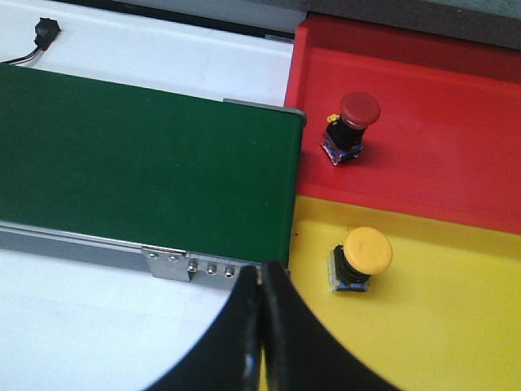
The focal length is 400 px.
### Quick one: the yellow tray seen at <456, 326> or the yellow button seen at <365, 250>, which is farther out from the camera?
From the camera's viewpoint, the farther of the yellow button seen at <365, 250> and the yellow tray seen at <456, 326> is the yellow tray.

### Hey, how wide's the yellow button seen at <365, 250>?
The yellow button seen at <365, 250> is approximately 36 millimetres in width.

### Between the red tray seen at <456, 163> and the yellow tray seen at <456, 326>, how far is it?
The vector from the yellow tray seen at <456, 326> to the red tray seen at <456, 163> has a length of 178 millimetres.

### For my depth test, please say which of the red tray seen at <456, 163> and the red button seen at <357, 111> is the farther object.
When the red tray seen at <456, 163> and the red button seen at <357, 111> are compared by camera distance, the farther is the red tray.

